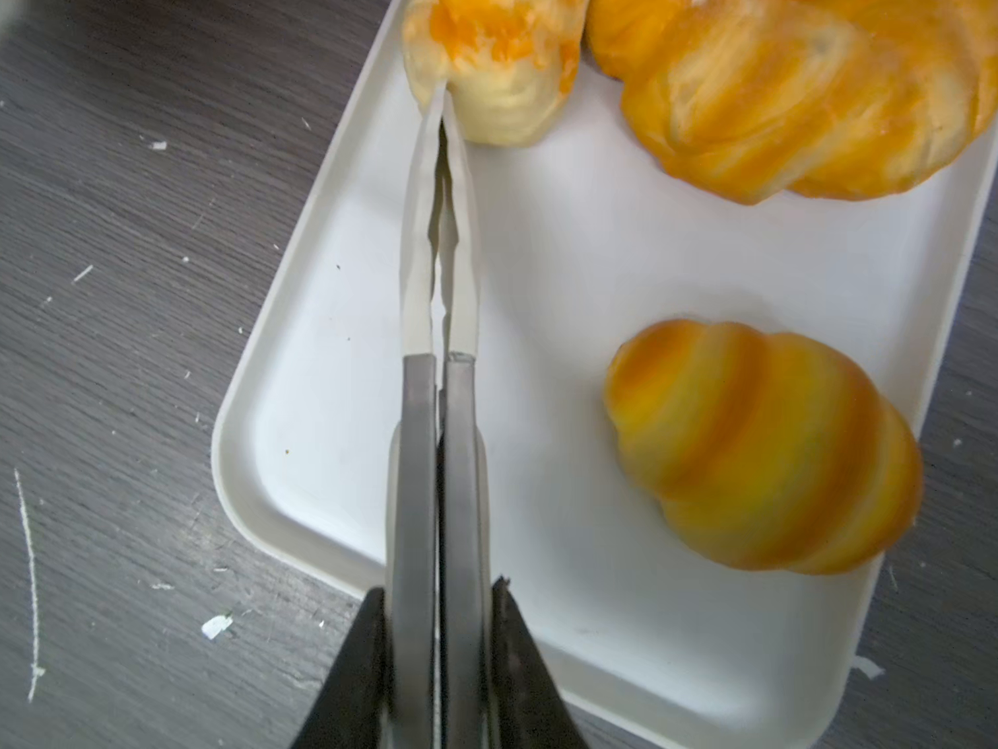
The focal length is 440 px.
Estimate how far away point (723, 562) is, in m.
0.131
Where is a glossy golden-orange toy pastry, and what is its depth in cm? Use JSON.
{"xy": [492, 60], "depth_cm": 13.0}
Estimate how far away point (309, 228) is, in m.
0.168
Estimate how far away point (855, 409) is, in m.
0.113
